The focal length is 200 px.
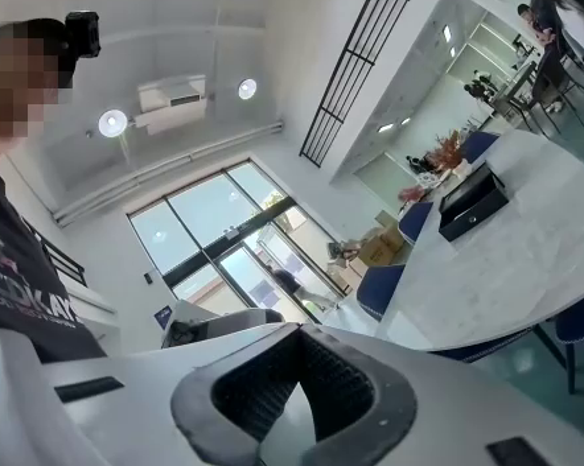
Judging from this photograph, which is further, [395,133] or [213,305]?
[395,133]

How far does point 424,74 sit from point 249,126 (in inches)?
181.57

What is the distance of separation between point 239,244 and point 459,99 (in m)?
6.597

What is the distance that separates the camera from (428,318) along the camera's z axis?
38.7 cm

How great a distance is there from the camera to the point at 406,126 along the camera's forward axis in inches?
199.76

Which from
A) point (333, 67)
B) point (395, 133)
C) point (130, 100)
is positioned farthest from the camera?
point (395, 133)

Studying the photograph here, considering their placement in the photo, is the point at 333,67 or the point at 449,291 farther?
the point at 333,67

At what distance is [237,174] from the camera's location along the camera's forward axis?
16.010 feet

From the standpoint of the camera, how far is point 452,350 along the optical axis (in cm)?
26.4

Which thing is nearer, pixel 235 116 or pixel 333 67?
pixel 333 67

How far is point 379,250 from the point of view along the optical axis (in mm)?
3442

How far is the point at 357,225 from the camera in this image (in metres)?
4.681

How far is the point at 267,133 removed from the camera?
5.360 meters

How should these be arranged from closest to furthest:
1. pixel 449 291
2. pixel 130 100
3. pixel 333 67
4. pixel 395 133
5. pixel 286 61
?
pixel 449 291, pixel 130 100, pixel 333 67, pixel 286 61, pixel 395 133

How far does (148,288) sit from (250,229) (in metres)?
2.250

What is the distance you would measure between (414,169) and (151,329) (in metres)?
7.634

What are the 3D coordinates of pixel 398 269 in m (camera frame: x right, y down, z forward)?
(0.481, 0.170, 0.835)

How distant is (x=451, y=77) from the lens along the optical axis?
11.384 ft

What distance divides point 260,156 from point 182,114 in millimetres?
2144

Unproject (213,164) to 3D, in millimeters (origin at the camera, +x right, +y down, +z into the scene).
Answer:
(-1887, -1635, 4485)

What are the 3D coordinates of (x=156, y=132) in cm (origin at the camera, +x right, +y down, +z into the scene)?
(-288.6, -210.7, 353.0)

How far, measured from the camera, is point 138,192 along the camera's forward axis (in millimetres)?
3616

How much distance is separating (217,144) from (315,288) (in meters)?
3.973
